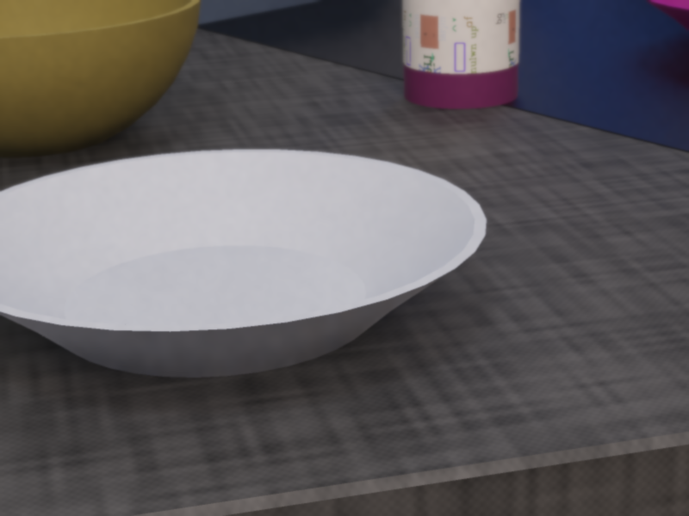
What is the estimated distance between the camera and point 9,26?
59.6 centimetres

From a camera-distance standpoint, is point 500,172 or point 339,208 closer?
point 339,208

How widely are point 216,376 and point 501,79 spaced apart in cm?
28.0

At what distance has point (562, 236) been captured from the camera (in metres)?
0.424

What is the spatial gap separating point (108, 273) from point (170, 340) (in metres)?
0.092

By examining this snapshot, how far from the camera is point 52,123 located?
1.638 feet

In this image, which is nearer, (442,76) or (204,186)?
(204,186)

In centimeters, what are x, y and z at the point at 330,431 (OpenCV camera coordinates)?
(-0.3, 3.8, 30.6)

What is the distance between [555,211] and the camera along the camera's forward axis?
1.465 feet

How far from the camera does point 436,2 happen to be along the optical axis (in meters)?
0.563

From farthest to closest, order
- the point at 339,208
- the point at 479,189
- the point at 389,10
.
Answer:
the point at 389,10 > the point at 479,189 > the point at 339,208

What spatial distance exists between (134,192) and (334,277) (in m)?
0.075

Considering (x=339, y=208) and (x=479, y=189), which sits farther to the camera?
(x=479, y=189)

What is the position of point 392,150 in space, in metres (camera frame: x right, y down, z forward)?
(0.018, -0.040, 0.520)

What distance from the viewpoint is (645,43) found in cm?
69.1

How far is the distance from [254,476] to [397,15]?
53.1 cm

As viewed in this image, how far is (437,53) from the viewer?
57.0cm

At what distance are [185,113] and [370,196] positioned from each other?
0.635 feet

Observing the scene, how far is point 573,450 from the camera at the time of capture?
295 mm

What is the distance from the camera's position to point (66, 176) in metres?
0.414

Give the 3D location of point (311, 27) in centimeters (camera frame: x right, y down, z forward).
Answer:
(-1.8, -12.7, 75.6)

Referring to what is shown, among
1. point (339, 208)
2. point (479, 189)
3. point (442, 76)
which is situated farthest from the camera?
point (442, 76)

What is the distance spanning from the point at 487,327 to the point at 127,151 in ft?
0.709
